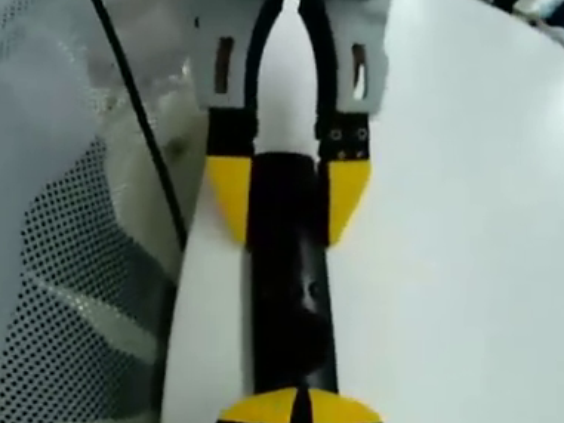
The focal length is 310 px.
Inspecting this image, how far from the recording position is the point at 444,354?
143mm

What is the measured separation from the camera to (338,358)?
0.142 m

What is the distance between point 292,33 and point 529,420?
0.384m

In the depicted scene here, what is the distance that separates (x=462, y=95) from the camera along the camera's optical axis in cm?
26.2

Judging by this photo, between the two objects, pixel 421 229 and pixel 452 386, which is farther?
pixel 421 229

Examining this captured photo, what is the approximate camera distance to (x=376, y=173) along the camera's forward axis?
0.654 feet

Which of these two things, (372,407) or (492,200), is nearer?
(372,407)

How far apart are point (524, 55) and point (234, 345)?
0.599m

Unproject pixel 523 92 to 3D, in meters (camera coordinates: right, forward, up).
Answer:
(0.303, 0.292, 0.162)

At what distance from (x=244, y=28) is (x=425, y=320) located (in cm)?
17.3

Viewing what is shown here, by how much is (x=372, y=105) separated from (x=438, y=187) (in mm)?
100

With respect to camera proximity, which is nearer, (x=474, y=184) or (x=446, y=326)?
(x=446, y=326)

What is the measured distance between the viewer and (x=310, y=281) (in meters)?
0.146

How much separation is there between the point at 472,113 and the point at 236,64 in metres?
0.235

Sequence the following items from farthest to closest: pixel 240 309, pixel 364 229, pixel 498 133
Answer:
pixel 498 133
pixel 364 229
pixel 240 309

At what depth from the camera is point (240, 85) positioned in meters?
0.132

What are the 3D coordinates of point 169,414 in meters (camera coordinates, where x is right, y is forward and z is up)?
(-0.055, 0.119, -0.095)

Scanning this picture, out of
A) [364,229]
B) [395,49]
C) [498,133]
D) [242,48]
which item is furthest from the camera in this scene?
[395,49]

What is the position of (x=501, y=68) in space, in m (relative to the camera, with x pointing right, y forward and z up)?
(0.289, 0.314, 0.201)

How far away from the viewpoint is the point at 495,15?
465 millimetres

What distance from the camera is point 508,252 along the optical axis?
177 millimetres

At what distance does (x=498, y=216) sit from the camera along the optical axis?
191 mm

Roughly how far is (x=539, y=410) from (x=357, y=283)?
15.9 centimetres
